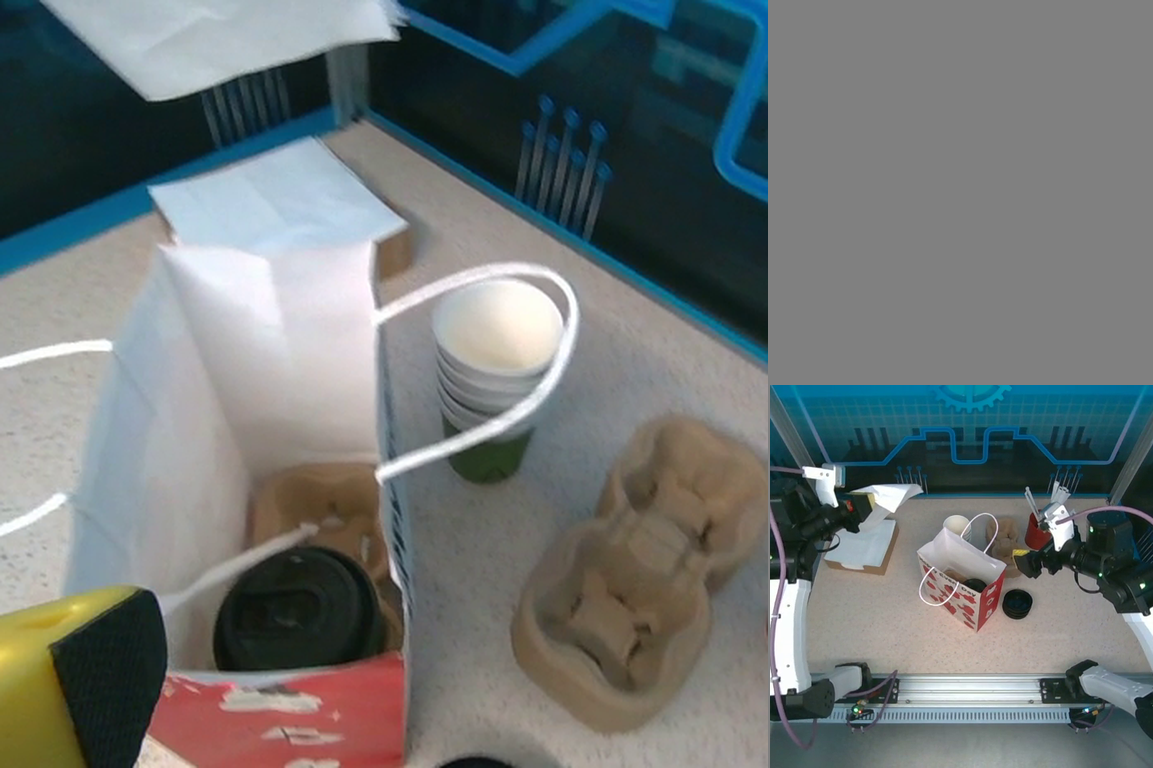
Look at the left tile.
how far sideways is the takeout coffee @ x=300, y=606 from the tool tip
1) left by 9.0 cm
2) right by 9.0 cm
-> 1
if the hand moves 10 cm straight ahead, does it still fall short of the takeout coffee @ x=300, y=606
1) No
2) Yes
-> 2
